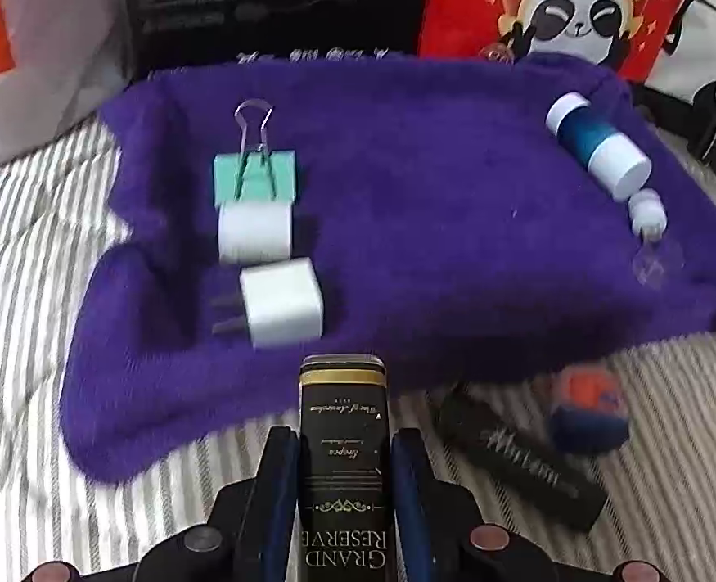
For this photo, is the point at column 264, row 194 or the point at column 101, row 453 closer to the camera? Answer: The point at column 101, row 453
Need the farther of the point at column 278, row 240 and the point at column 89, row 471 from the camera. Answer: The point at column 278, row 240
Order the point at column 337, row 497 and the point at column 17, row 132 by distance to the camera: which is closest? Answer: The point at column 337, row 497
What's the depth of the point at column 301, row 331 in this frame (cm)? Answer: 19.1 centimeters
